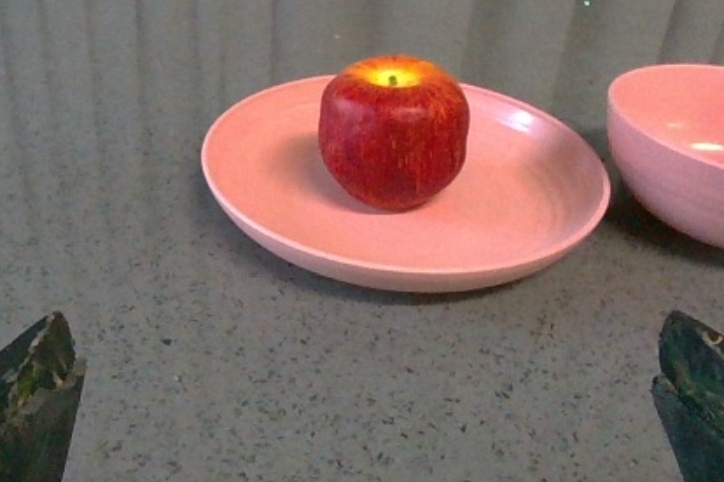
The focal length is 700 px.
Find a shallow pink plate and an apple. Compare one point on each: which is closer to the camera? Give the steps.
Shallow pink plate: pixel (527, 199), depth ≈ 34.8 cm
Apple: pixel (394, 114), depth ≈ 30.2 cm
Comparison: 30.2 < 34.8
Closer: apple
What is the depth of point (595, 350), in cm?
26.5
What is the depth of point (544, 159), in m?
0.369
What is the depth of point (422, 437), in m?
0.227
